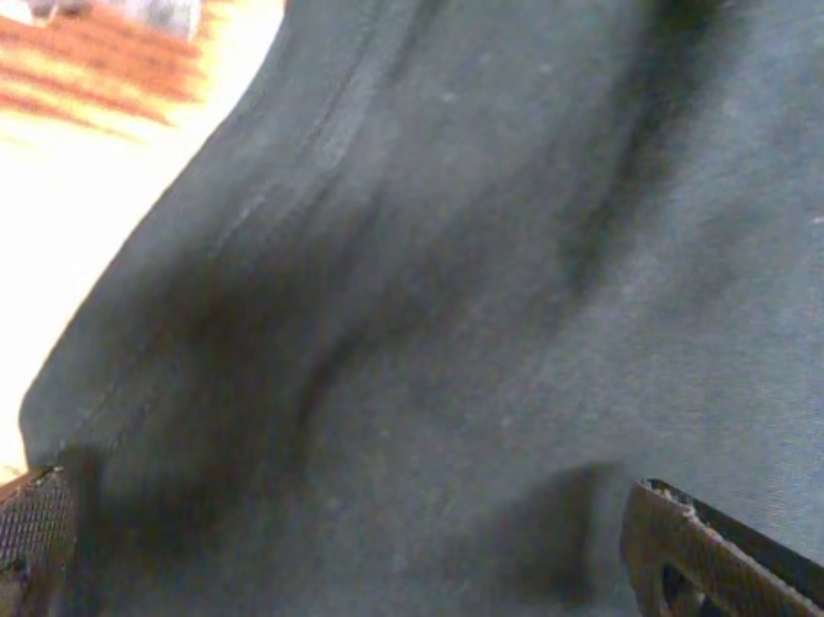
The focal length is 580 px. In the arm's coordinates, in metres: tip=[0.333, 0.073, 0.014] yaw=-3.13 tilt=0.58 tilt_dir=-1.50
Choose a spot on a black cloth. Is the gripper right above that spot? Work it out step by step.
Black cloth: at (511, 280)
Spot straight below the gripper: (351, 480)
Gap right in the picture ≈ 0.032 m
Gap up in the picture ≈ 0.041 m
Picture right, in the arm's axes = (cos(yaw), sin(yaw)) = (cos(-3.13), sin(-3.13)) = (-1.000, -0.012)
Picture up, in the arm's axes = (-sin(yaw), cos(yaw)) = (0.012, -1.000)
Move = gap right × picture right + gap up × picture up = 0.032 × (-1.000, -0.012) + 0.041 × (0.012, -1.000) = (-0.032, -0.041) m
Target = tip + move = (0.333, 0.073) + (-0.032, -0.041) = (0.301, 0.032) m
Length of the move = √((-0.032)² + (-0.041)²) = 0.052 m
Lined up (within 0.02 m)? 0.052 ≥ 0.02, so no
